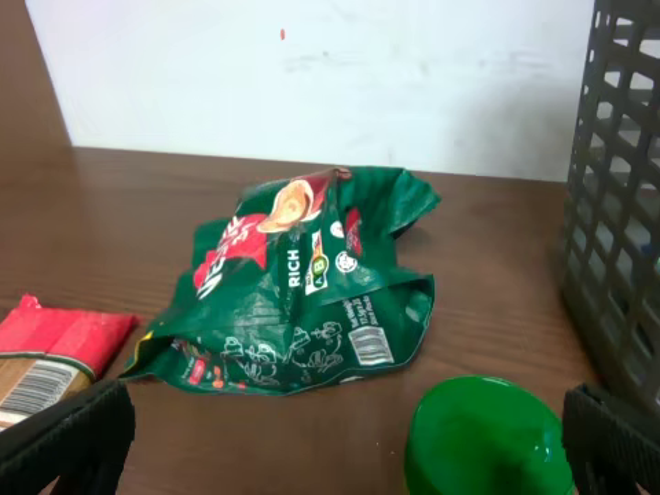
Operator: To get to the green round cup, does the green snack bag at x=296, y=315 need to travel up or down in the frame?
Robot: Down.
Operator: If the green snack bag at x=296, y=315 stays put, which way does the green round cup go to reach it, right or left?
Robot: Left.
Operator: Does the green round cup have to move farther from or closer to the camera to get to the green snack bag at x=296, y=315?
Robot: Farther.
